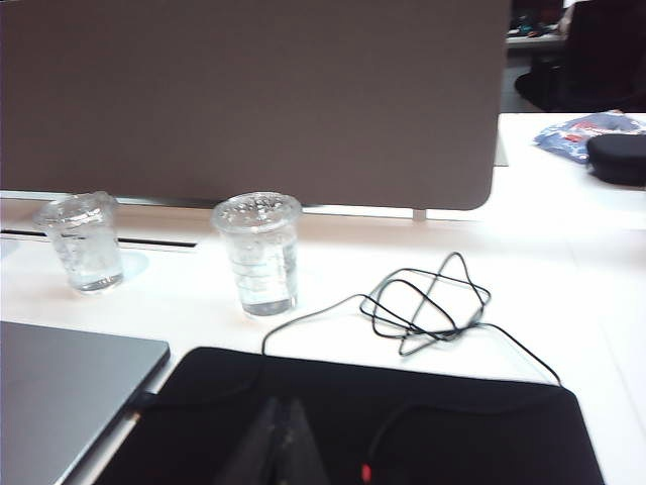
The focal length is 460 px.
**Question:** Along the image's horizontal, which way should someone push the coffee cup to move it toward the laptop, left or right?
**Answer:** Left

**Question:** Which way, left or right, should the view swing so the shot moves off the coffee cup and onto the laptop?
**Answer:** Left

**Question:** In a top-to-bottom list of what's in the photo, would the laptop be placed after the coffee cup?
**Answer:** Yes

